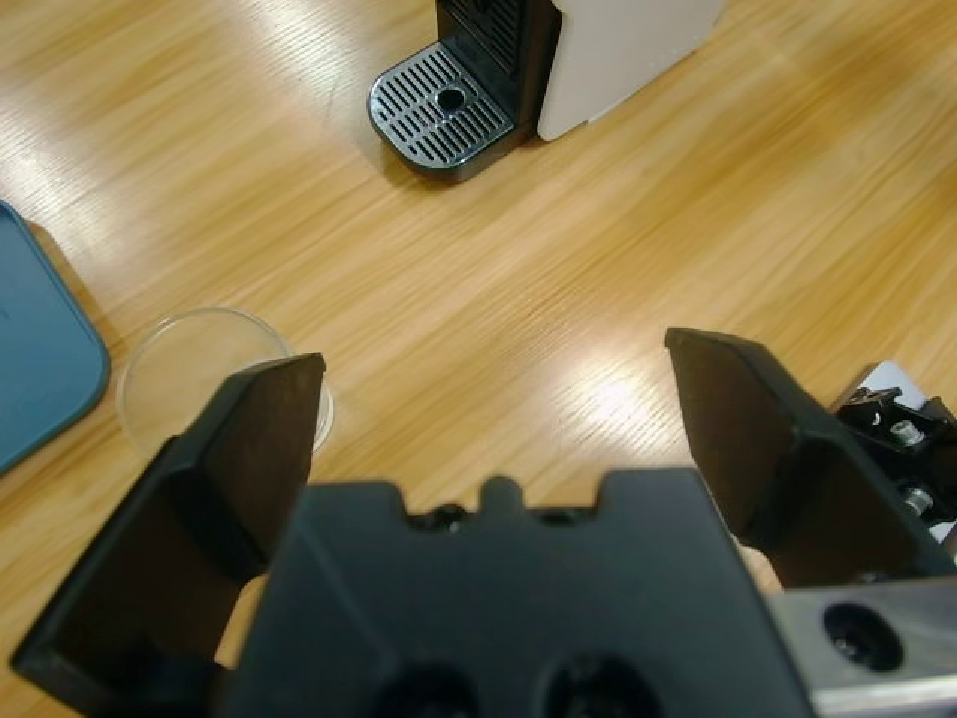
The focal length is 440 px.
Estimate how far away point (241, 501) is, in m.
0.08
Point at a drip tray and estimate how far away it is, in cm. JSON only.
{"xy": [450, 109], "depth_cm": 29.5}
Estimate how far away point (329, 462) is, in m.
0.27
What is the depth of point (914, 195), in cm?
35.0
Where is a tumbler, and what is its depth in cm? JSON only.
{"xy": [202, 376], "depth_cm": 27.2}
